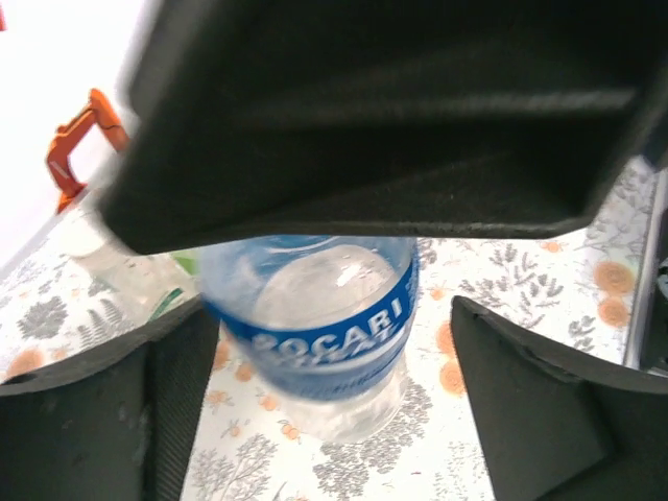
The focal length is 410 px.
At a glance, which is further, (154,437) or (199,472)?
(199,472)

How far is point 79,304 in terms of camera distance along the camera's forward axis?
0.503 metres

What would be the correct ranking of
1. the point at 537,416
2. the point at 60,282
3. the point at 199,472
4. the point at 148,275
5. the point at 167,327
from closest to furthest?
the point at 537,416 → the point at 167,327 → the point at 148,275 → the point at 199,472 → the point at 60,282

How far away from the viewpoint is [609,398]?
0.211 ft

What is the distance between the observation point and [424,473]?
1.176 ft

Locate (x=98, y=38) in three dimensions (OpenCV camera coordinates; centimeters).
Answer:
(-33.6, -31.0, 58.7)

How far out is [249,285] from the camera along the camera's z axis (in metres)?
0.102

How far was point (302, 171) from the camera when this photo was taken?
0.061 meters

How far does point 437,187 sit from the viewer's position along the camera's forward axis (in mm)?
66

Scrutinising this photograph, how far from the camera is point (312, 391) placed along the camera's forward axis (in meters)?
0.120

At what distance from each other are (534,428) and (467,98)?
2.93 inches

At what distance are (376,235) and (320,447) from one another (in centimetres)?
36.3

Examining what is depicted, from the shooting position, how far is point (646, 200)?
46.6 centimetres

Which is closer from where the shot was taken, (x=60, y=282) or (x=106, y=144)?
(x=60, y=282)

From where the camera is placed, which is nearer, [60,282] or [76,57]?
[60,282]

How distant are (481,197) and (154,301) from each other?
0.331 m

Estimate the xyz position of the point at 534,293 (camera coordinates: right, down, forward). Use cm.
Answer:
(21.6, 4.5, 42.9)

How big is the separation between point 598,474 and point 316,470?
349 mm

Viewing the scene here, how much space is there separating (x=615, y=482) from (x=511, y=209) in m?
0.047

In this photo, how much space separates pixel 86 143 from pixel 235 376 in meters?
0.448

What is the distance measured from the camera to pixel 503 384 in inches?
4.07

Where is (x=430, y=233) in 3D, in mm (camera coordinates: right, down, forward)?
(17, -3, 68)

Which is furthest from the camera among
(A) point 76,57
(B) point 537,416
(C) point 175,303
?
(A) point 76,57
